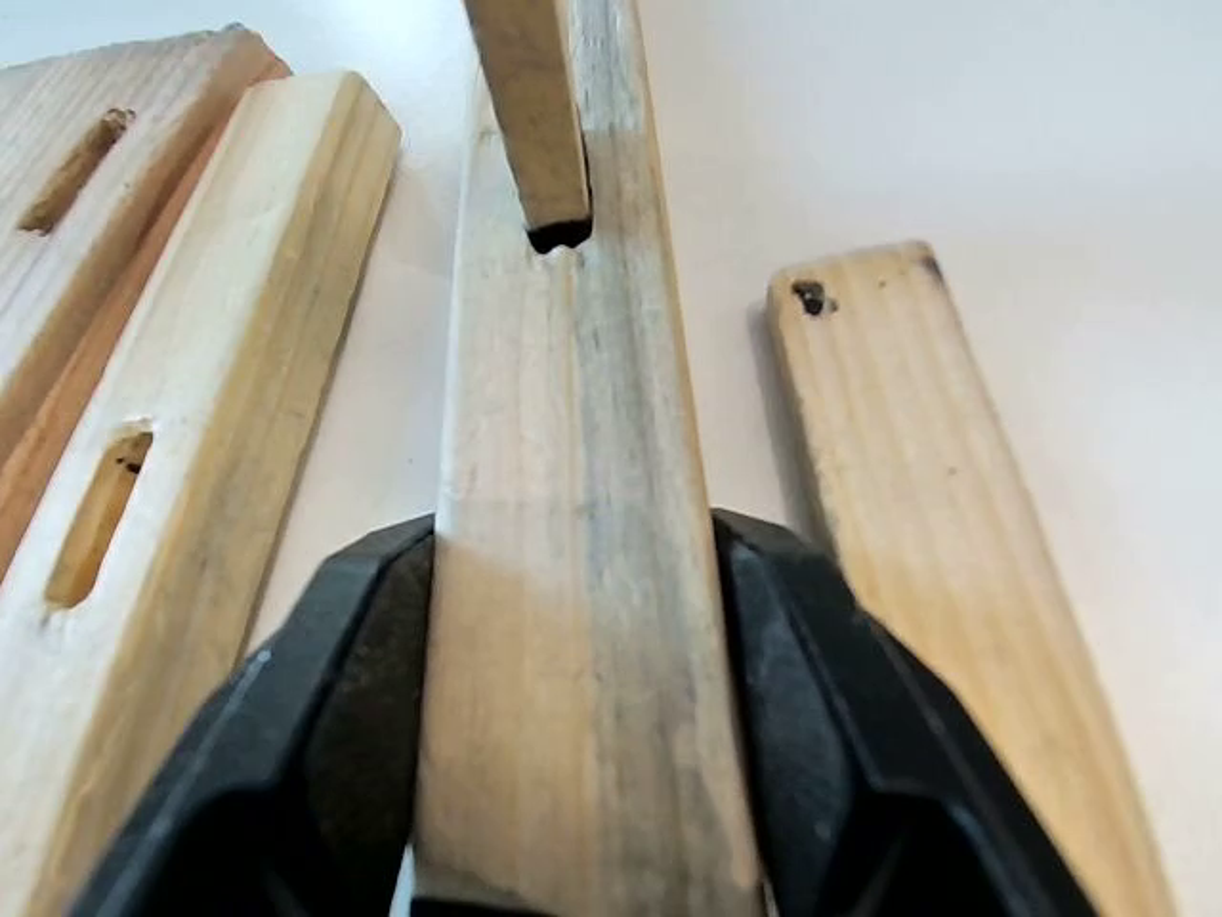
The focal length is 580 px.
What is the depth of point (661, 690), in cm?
7.2
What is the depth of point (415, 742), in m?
0.075
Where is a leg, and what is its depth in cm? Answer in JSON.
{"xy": [573, 629], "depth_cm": 7.7}
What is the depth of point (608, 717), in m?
0.072
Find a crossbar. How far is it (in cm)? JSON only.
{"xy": [524, 94], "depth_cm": 8.4}
